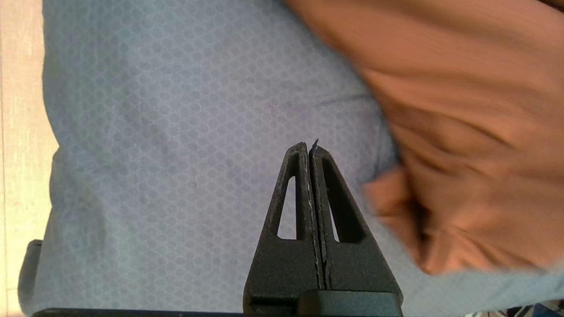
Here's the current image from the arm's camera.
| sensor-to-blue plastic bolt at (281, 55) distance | not in view |
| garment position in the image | (462, 132) |
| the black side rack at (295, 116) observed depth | not visible |
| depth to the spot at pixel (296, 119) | 22.1 centimetres |
